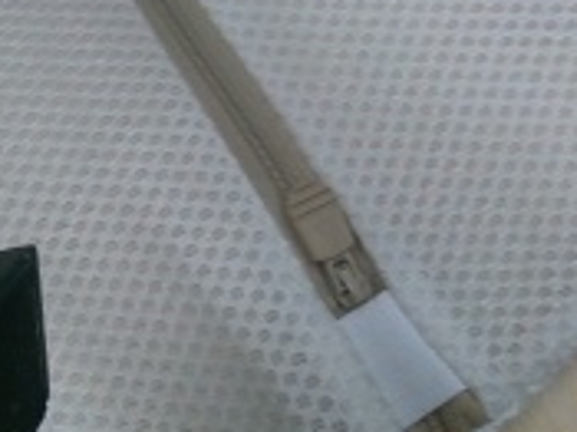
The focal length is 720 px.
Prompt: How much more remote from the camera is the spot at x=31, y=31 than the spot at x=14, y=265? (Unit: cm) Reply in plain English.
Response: The spot at x=31, y=31 is 8 cm farther back.

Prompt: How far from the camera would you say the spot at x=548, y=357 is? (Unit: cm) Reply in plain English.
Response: I'd estimate 15 cm.

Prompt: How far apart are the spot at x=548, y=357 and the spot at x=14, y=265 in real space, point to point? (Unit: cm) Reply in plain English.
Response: 11 cm or so.

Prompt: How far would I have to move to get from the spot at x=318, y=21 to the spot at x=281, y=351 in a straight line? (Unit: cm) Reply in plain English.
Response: About 8 cm, straight-line.

